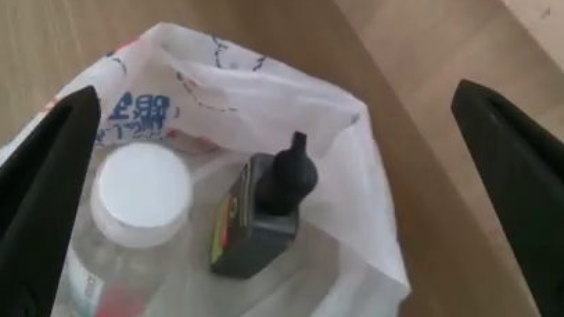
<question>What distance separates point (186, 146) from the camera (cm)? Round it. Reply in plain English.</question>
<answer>Point (186, 146) is at a depth of 38 centimetres.</answer>
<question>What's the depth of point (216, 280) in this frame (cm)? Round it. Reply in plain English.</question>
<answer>From the look of it, point (216, 280) is 33 centimetres from the camera.</answer>
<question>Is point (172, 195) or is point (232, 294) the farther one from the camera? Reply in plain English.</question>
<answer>Of point (172, 195) and point (232, 294), the one sitting further away is point (232, 294).</answer>
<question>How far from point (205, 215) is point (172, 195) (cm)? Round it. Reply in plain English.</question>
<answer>A straight line from point (172, 195) to point (205, 215) would be 15 centimetres long.</answer>
